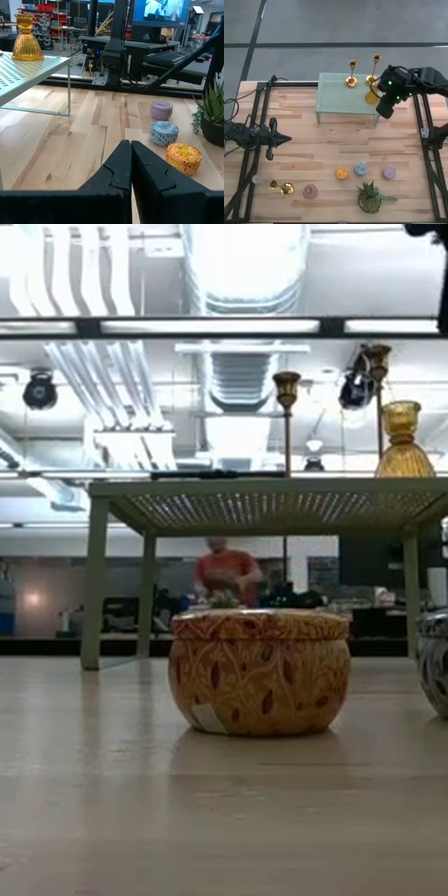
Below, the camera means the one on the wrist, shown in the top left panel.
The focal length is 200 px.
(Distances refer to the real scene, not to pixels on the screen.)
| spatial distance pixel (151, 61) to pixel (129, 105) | 48.3cm |
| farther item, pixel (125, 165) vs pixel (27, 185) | pixel (27, 185) |
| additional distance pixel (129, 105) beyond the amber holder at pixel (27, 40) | 19.9cm |
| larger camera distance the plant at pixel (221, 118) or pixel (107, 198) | the plant at pixel (221, 118) |
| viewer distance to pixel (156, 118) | 58.6cm |
